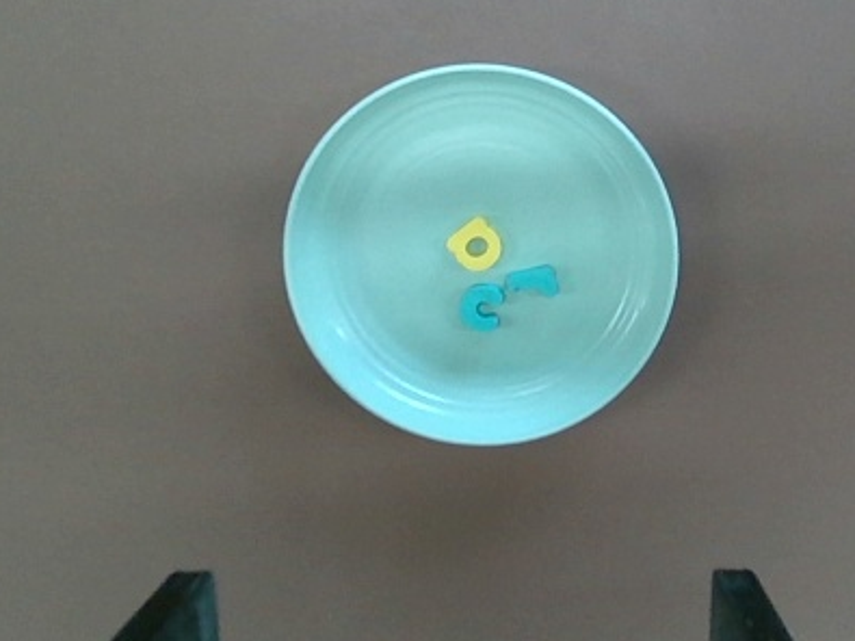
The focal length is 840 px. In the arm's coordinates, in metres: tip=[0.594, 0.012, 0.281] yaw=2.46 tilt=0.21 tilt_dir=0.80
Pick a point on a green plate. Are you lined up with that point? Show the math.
Green plate: pixel (397, 198)
Spot straight below the gripper: (509, 231)
Gap right in the image ≈ -0.056 m
Gap up in the image ≈ 0.019 m
Image right, in the arm's axes = (cos(yaw), sin(yaw)) = (cos(2.46), sin(2.46)) = (-0.777, 0.630)
Image up, in the arm's axes = (-sin(yaw), cos(yaw)) = (-0.630, -0.777)
Move = gap right × image right + gap up × image up = -0.056 × (-0.777, 0.630) + 0.019 × (-0.630, -0.777) = (0.032, -0.050) m
Target = tip + move = (0.594, 0.012) + (0.032, -0.050) = (0.626, -0.038) m
Distance to move = √(0.032² + (-0.050)²) = 0.059 m
Lined up (within 0.02 m)? 0.059 ≥ 0.02, so no
